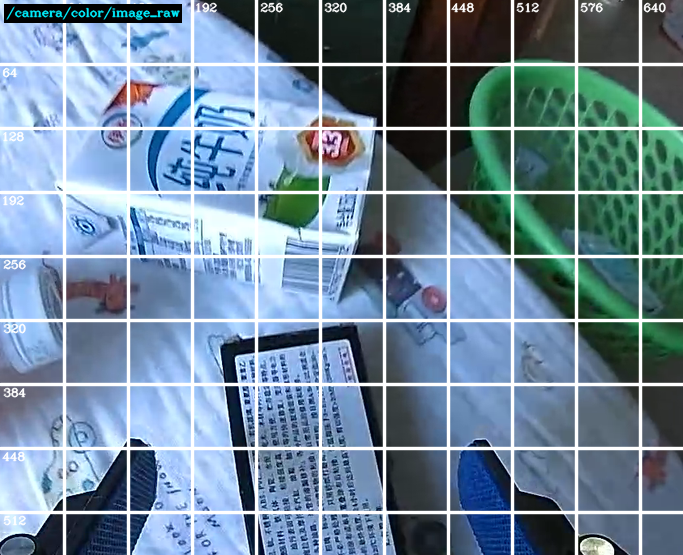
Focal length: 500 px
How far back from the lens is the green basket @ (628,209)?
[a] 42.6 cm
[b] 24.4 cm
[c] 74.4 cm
[a]
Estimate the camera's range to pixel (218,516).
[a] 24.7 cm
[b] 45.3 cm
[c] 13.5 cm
[c]
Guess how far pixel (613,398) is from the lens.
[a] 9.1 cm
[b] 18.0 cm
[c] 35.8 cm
[b]
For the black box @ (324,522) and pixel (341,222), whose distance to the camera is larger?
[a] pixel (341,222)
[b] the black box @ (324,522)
[a]
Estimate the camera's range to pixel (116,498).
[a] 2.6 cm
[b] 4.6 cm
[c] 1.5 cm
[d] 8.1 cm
[d]
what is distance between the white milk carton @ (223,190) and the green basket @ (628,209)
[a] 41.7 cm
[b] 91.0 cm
[a]
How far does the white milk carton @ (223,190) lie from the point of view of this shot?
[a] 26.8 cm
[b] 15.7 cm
[b]
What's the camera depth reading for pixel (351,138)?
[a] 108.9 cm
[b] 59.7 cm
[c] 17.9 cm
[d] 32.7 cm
[c]
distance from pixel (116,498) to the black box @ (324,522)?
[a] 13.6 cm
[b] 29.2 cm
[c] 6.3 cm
[c]
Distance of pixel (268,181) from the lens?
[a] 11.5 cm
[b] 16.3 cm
[b]
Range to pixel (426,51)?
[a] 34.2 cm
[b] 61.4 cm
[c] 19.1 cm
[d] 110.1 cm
[d]
